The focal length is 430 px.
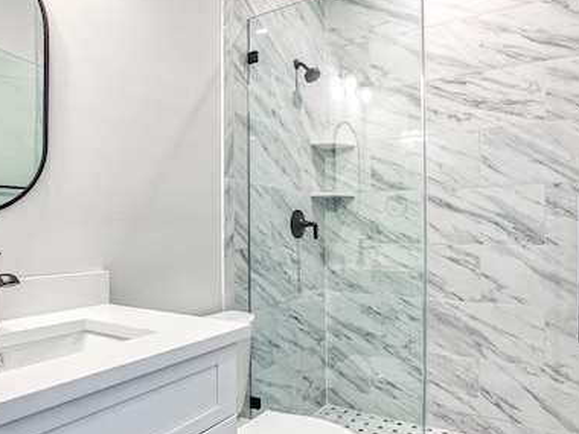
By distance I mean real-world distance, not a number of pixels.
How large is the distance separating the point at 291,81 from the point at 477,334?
1.65 meters

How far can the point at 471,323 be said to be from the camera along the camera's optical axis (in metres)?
2.26

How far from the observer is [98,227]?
136 centimetres

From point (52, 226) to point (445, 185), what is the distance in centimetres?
191

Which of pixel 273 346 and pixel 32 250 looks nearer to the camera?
pixel 32 250

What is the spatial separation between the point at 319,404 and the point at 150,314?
1.49 metres

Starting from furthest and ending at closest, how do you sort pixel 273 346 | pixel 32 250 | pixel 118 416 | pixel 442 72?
pixel 442 72, pixel 273 346, pixel 32 250, pixel 118 416

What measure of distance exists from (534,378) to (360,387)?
34.2 inches

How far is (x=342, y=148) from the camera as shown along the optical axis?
7.58 feet

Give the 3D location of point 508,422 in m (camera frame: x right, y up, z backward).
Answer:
(1.13, -1.07, -2.15)

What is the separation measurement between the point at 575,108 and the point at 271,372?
1927 mm

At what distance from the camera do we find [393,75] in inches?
82.9

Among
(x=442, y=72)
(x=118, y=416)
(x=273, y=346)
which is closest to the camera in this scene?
(x=118, y=416)

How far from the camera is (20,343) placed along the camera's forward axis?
3.27 ft

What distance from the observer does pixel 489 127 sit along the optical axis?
89.2 inches

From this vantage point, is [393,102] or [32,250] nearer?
[32,250]

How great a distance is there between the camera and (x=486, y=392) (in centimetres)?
220

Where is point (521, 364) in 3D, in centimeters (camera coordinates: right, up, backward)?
(118, -75, -212)

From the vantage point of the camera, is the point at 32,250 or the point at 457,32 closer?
the point at 32,250

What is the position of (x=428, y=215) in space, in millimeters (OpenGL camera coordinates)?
(785, 3, -2403)

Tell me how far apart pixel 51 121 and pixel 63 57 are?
0.20 metres

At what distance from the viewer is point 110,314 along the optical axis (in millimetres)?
1182

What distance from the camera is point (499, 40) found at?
7.42ft
